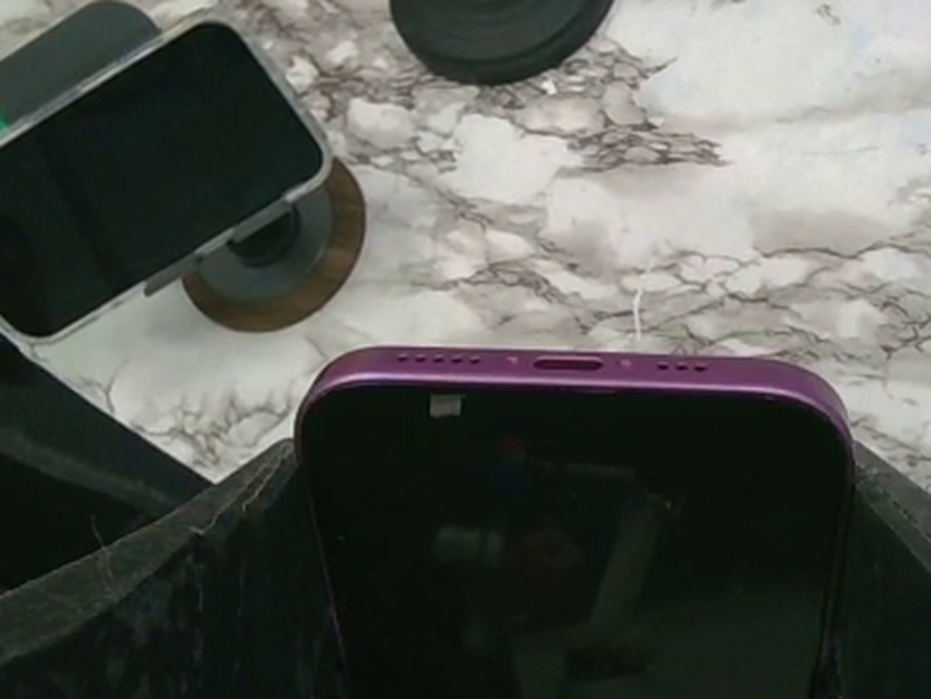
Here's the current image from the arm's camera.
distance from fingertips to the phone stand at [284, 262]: 33 centimeters
